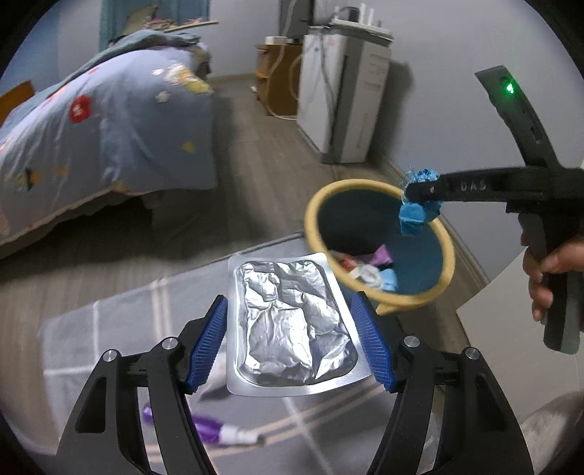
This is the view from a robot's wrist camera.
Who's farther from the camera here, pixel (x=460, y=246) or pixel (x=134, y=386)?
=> Pixel (x=460, y=246).
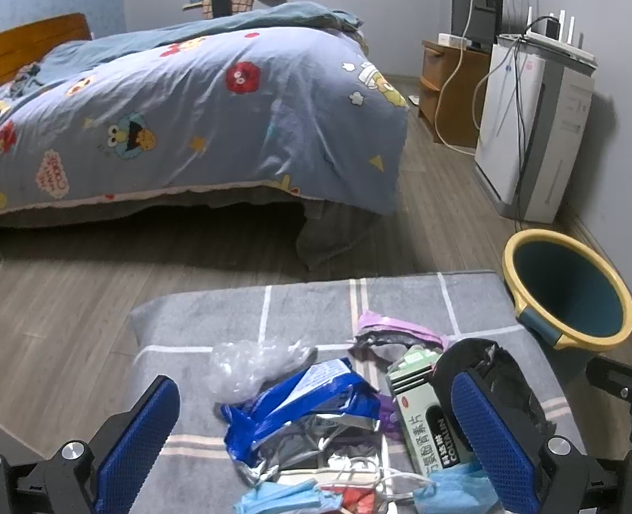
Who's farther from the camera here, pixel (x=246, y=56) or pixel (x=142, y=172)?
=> Pixel (x=142, y=172).
